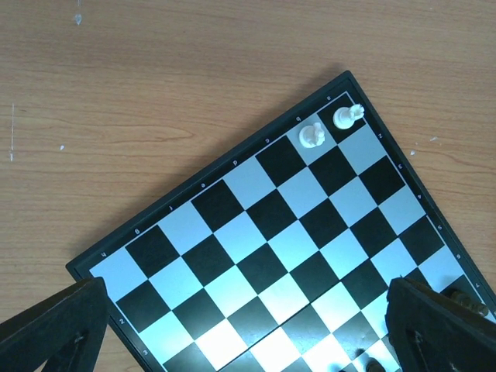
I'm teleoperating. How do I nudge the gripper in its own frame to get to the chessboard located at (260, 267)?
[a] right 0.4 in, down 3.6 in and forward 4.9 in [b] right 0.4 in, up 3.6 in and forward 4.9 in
a

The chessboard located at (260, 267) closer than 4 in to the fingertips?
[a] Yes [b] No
b

